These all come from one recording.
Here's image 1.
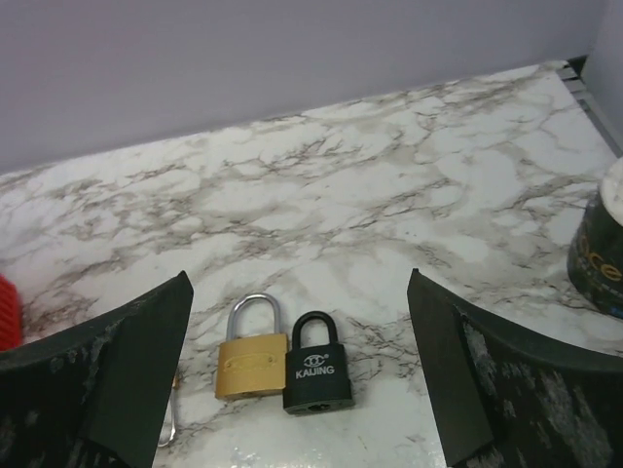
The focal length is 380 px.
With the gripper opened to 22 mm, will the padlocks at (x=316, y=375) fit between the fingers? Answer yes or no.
No.
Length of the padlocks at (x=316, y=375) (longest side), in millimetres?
87
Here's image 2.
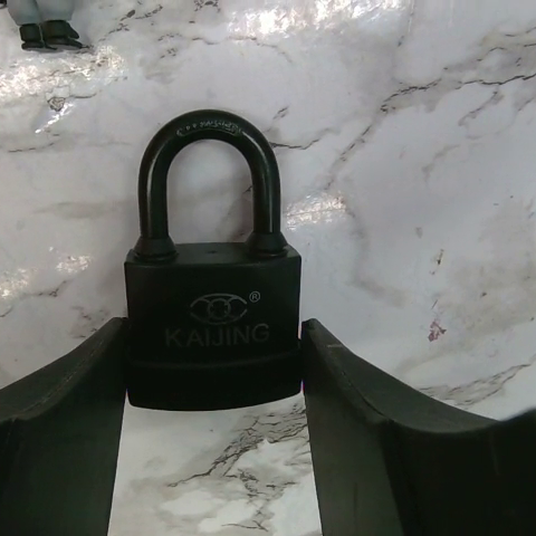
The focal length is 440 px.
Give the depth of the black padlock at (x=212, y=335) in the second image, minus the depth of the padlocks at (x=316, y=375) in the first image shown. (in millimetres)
-180
